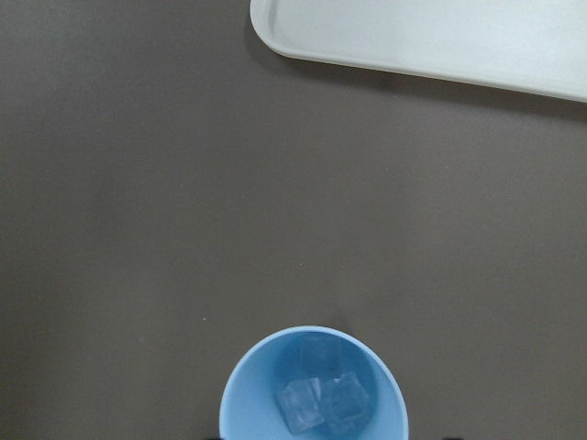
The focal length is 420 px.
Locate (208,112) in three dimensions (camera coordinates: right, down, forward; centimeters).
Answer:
(-5.8, -7.2, 28.5)

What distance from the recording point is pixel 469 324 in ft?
0.805

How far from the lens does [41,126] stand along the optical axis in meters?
0.300

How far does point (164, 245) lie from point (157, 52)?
5.34 inches

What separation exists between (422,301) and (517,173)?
0.095m

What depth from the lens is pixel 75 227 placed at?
11.26 inches

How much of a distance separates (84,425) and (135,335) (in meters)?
0.064

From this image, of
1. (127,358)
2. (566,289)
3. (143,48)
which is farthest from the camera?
(143,48)

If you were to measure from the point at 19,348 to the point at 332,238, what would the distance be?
0.218 m

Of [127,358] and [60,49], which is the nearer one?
[127,358]

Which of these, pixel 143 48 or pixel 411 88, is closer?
pixel 411 88

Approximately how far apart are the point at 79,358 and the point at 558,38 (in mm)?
362

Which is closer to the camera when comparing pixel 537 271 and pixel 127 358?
pixel 537 271

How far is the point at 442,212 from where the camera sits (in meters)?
0.256

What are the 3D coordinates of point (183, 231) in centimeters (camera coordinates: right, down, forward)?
(-7.2, 0.8, 27.6)

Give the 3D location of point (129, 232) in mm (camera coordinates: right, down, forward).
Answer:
(-109, 9, 281)

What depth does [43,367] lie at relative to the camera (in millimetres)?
275

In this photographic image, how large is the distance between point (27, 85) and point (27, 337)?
0.586ft

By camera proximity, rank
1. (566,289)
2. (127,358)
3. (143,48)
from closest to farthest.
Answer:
(566,289)
(127,358)
(143,48)

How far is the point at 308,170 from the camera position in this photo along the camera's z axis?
10.66 inches

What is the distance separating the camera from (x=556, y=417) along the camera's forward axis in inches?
9.15

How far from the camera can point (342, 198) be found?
26.5 centimetres

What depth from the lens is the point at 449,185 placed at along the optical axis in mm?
258
